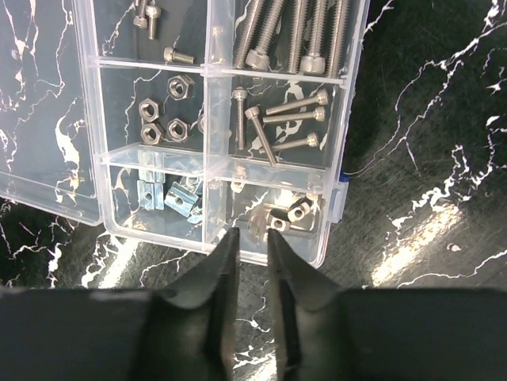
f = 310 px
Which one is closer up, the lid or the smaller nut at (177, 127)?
the smaller nut
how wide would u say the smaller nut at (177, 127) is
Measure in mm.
approx. 14 mm
